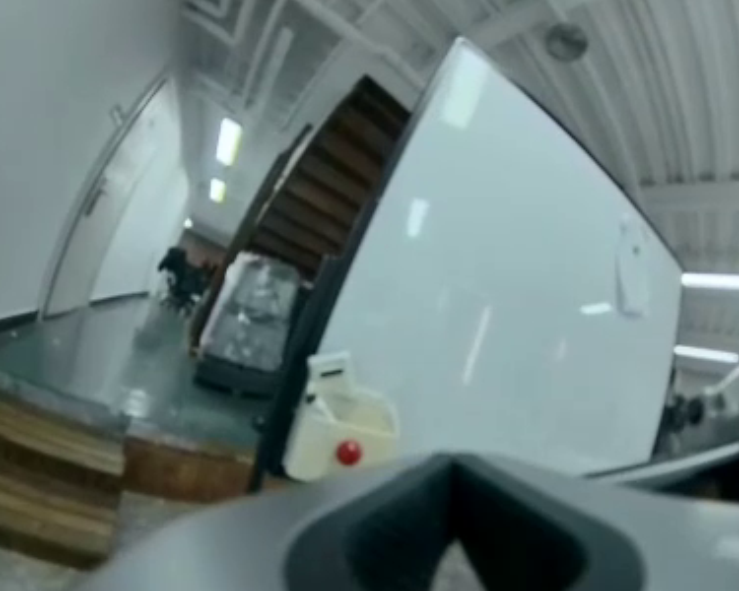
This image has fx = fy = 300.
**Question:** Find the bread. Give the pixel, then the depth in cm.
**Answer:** This photo doesn't show any bread.

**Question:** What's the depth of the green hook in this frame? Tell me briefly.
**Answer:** The camera can't see the green hook from here.

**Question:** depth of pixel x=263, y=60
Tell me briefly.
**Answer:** 205 centimetres, roughly.

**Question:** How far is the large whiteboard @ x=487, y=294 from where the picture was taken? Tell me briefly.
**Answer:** Looks like 52 centimetres.

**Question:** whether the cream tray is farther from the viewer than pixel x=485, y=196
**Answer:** no

